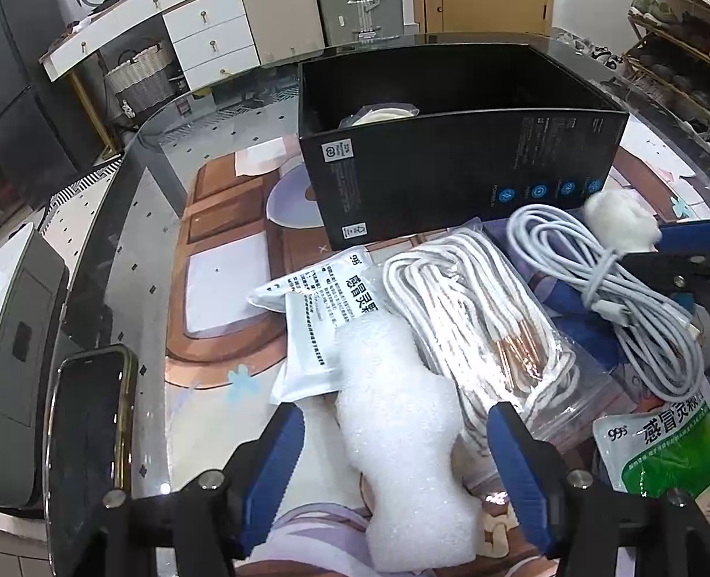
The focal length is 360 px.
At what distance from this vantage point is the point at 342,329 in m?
0.149

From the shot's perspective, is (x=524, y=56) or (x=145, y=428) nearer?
(x=145, y=428)

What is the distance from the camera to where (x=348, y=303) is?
0.546ft

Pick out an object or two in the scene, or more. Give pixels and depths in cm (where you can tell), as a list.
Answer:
- black box (457, 161): 15.7 cm
- bagged white rope (474, 324)
- white cable (602, 278)
- phone (87, 423)

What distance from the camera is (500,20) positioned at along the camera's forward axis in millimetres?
1620

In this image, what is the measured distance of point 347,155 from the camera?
5.79 inches

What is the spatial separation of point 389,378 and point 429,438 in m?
0.025

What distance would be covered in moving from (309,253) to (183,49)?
1602mm

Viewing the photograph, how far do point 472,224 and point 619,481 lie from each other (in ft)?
0.488

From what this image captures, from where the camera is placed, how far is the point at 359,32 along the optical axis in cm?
126.0

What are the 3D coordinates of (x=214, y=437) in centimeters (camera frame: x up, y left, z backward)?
(-6.7, 6.7, -14.7)

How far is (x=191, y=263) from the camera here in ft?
0.704

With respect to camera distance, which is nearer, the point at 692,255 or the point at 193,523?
the point at 193,523

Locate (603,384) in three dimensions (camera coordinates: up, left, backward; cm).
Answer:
(-4.2, -11.2, -13.0)

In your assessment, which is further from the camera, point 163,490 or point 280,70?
point 280,70

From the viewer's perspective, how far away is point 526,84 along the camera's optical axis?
220mm

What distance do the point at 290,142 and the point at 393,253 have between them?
0.158 m

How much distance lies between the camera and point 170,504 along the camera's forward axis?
67mm
